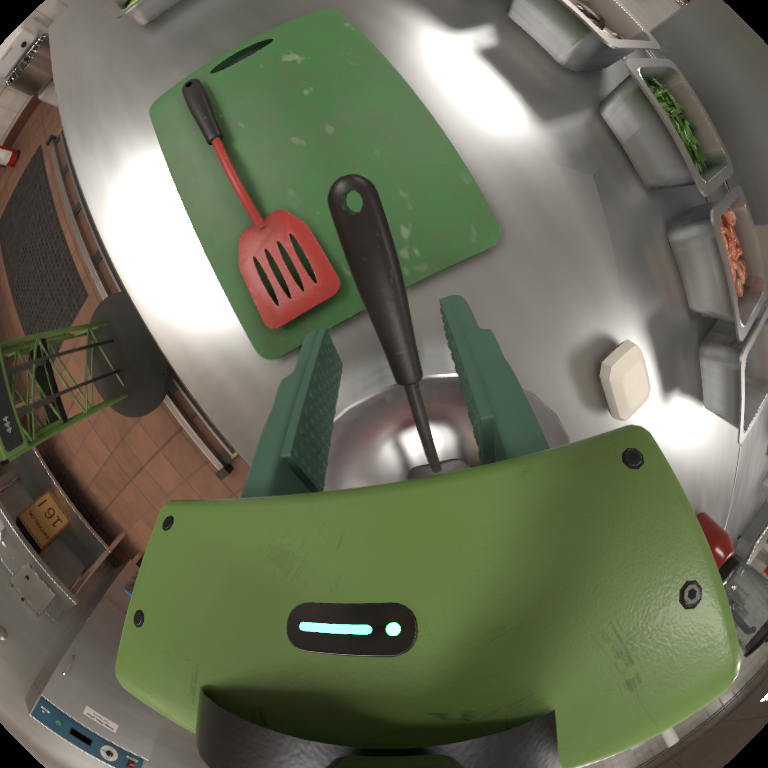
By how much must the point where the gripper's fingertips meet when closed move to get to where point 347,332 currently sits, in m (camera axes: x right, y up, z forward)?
(-0.036, 0.019, 0.139)

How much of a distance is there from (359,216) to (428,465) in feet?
0.693

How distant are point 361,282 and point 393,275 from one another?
0.016 metres

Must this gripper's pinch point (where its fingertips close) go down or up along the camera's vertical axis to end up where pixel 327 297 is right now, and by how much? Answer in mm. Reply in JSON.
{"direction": "up", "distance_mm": 45}

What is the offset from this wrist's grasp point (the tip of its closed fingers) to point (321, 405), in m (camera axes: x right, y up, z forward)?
(-0.024, -0.036, -0.034)

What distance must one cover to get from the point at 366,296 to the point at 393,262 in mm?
22

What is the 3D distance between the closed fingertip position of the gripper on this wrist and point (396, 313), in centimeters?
1.6

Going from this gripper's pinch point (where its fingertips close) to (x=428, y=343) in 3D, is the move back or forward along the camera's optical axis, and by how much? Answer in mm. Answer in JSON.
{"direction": "forward", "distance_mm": 145}

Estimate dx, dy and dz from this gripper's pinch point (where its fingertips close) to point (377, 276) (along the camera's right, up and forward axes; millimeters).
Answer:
(-5, 23, 0)

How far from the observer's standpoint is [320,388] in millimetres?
111

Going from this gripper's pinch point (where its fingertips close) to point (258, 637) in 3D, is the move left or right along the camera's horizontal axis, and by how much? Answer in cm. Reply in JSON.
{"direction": "left", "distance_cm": 2.1}

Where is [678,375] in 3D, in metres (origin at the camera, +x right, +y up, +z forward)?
(0.439, 0.013, 0.311)

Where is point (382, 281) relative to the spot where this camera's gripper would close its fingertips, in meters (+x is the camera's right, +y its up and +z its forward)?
(-0.002, 0.021, 0.002)

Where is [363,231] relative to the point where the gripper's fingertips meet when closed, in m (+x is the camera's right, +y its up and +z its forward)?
(-0.011, 0.041, -0.013)

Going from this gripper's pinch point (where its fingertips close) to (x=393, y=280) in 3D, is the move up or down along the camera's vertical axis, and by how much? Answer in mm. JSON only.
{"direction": "up", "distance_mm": 22}

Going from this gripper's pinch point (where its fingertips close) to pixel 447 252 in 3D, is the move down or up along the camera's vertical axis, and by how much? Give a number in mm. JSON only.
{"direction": "up", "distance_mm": 89}

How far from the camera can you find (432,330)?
0.936ft

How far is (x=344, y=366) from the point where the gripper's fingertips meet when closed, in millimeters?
153

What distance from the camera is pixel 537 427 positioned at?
0.208ft

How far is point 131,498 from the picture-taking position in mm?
1331
